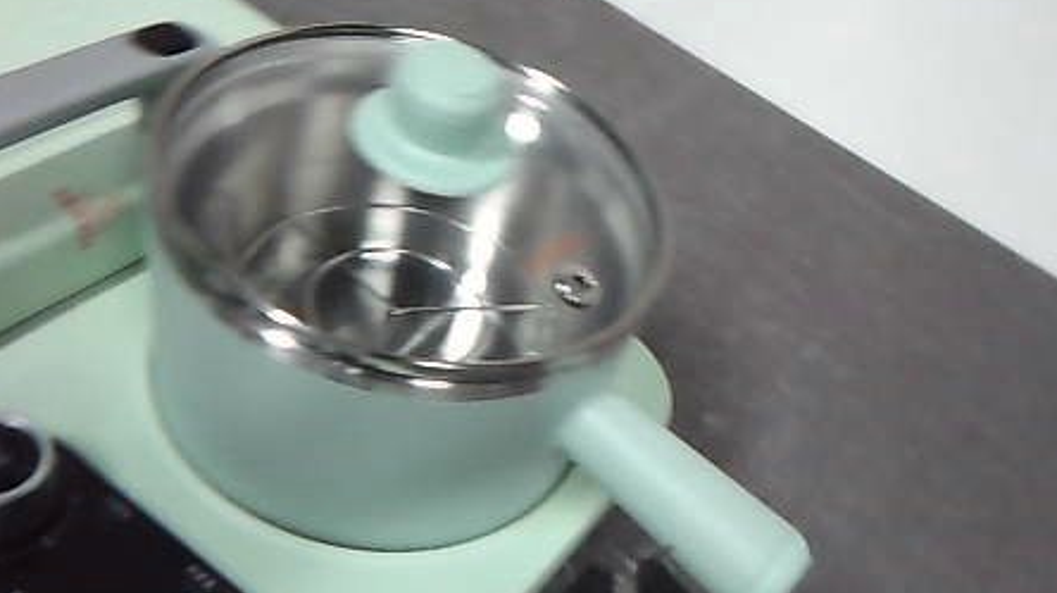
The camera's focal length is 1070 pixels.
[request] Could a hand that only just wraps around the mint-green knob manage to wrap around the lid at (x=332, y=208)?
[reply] no
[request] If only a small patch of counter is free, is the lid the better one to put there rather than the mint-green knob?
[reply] no
